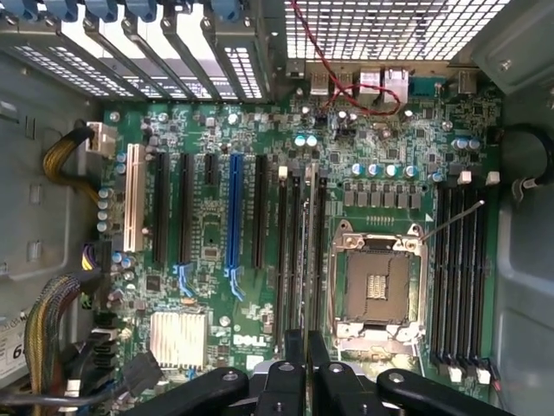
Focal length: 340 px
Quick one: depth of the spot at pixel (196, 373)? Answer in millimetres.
282 mm from the camera.

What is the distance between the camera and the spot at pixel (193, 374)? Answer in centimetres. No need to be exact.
28 cm.

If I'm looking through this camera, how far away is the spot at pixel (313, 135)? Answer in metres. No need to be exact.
Looks like 0.28 m.

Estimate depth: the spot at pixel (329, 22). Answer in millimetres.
Close to 188 mm.

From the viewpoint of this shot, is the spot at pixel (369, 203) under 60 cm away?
Yes.

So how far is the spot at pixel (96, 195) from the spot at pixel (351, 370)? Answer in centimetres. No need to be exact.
I'd say 25 cm.

